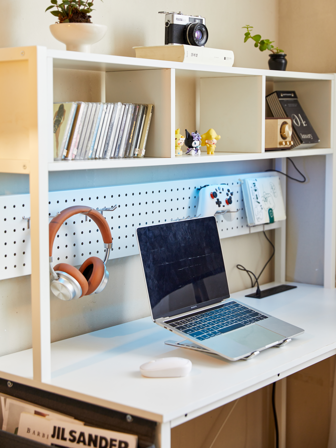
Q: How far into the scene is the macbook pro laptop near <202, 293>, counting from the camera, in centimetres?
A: 179.3 cm
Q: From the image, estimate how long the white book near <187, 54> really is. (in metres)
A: 0.217 m
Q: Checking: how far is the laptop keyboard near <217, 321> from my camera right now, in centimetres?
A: 172.0 cm
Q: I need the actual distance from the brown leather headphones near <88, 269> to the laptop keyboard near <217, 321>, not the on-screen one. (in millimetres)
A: 294 mm
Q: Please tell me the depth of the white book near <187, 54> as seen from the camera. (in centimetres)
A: 171.4 cm
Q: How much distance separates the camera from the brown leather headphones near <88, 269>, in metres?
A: 1.706 m
